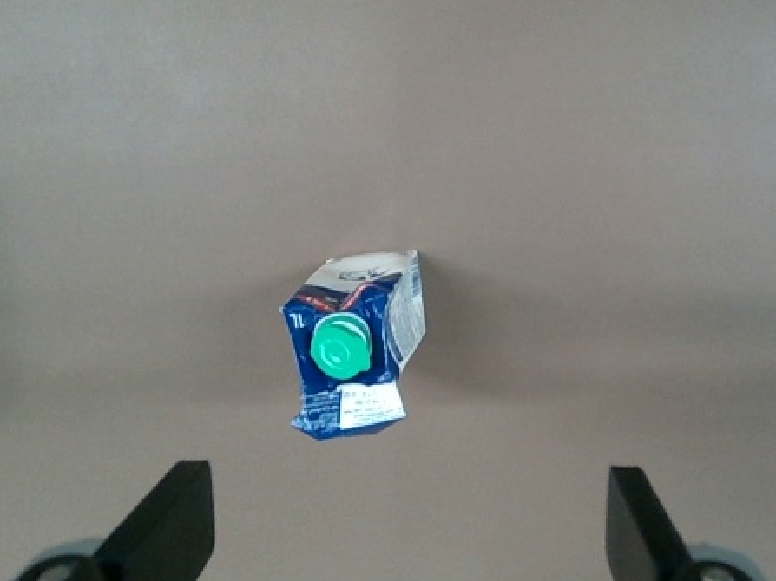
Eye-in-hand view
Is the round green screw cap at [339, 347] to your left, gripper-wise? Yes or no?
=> yes
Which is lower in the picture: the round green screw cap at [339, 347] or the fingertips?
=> the fingertips
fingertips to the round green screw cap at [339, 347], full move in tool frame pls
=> left by 54 mm, then down by 24 mm, then forward by 203 mm
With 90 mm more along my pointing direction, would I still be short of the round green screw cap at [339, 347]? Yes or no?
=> yes
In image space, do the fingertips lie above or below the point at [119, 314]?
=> below
